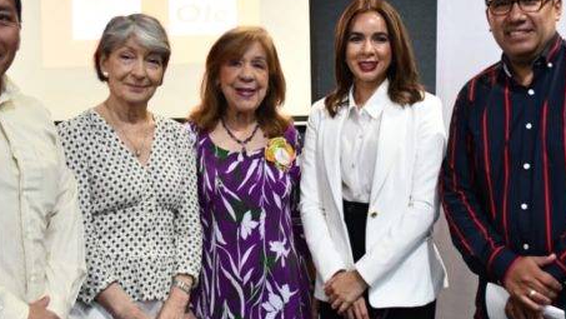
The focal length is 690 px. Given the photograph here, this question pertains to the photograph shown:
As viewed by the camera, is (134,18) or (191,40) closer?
(134,18)

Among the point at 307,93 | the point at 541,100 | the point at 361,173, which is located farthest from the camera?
the point at 307,93

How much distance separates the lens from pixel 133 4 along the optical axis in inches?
160

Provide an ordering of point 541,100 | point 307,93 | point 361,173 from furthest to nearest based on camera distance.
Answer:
point 307,93 > point 361,173 > point 541,100

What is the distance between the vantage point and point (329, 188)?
2.21m

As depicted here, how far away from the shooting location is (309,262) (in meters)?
2.35

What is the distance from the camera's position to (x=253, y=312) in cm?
218

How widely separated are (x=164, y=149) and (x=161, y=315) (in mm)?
488

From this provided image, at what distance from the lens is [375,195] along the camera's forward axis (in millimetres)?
2148

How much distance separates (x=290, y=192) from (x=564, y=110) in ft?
2.95

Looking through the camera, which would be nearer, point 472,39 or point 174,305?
point 174,305

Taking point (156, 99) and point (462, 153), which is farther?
point (156, 99)

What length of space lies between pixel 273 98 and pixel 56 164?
0.80 m

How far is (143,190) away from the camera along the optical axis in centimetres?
203

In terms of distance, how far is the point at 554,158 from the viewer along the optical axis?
1.80 metres

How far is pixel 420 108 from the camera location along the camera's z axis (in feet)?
7.23

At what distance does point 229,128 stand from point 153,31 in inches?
16.0

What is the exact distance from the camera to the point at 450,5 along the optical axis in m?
3.08

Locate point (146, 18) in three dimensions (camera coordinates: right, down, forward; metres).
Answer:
(-0.40, -0.42, 2.11)

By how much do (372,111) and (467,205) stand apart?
17.7 inches

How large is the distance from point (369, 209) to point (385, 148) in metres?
0.20

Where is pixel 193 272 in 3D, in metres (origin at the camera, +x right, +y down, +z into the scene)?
(-0.27, 0.34, 2.12)

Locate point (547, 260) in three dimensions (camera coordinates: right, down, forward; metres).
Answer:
(0.69, 0.27, 1.76)
